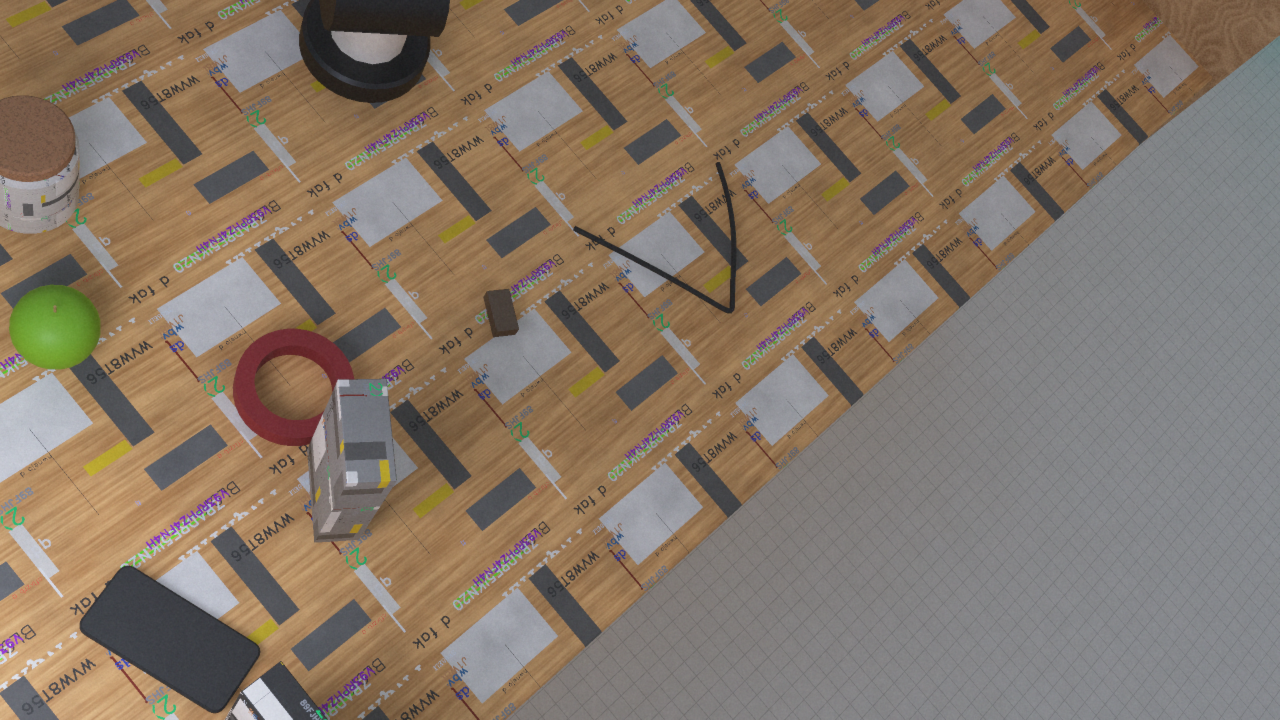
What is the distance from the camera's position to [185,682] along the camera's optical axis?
1.23m

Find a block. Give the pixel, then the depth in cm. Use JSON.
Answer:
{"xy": [501, 313], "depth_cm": 146.4}

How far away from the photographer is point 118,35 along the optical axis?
145.2 cm

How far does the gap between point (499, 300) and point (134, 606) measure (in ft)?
1.52

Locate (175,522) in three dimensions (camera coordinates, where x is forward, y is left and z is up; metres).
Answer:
(1.290, 0.419, -0.147)

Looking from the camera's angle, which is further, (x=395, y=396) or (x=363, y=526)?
(x=395, y=396)

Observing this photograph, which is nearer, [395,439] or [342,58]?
[395,439]

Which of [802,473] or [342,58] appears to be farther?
[802,473]

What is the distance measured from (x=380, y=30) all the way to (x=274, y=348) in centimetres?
33.9

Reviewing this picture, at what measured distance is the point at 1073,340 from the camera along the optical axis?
2.73 metres

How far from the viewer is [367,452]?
46.48 inches

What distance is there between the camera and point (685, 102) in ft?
5.48

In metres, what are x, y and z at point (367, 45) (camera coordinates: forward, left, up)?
(1.472, 0.281, 0.324)

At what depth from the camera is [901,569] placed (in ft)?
7.91

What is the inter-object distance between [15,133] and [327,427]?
0.38 m

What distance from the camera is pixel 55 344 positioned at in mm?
1252

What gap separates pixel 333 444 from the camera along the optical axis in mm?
1222

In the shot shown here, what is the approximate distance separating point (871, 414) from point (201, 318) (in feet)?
4.64
